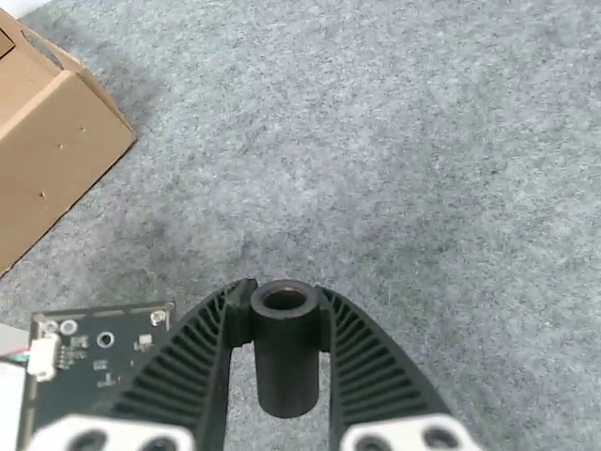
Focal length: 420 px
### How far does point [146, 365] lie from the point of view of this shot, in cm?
9.0

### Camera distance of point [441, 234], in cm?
22.8

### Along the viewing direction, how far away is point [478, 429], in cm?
18.9

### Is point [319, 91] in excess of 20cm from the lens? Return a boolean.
true

